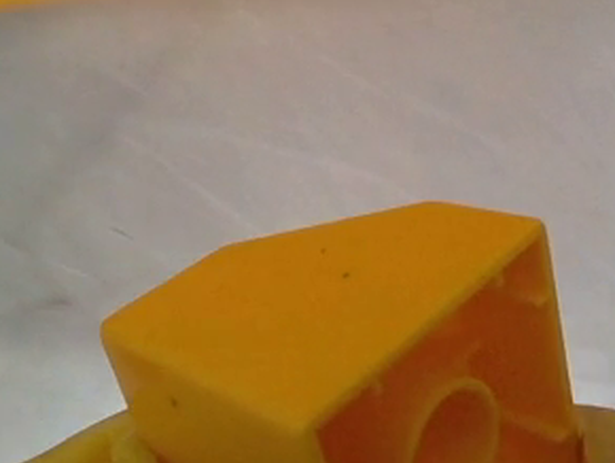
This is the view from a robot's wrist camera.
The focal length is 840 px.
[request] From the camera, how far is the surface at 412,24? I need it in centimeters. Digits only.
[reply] 16.1
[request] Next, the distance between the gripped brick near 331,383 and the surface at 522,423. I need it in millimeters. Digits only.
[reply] 27
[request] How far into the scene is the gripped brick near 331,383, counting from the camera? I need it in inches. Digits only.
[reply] 2.7
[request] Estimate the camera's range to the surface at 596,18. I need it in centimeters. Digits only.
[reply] 15.3
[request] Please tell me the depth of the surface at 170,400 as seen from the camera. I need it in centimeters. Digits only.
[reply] 7.6
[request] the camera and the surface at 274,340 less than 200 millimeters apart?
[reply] Yes.
